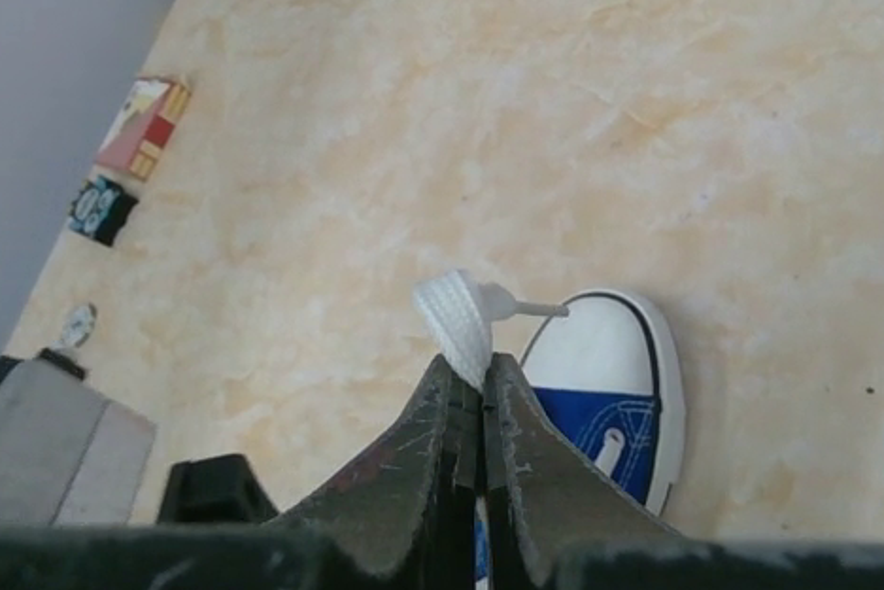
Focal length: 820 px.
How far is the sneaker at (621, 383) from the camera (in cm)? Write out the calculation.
Real span ~ 8.0 cm
Edges: (556, 318), (683, 445)
Span in pixels = sqrt((683 - 556)**2 + (445 - 318)**2) = 180 px
Depth = focal length * real span / span in pixels = 820 * 8.0 / 180 = 36.4 cm
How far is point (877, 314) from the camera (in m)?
0.352
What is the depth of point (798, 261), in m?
0.380
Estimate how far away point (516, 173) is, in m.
0.492
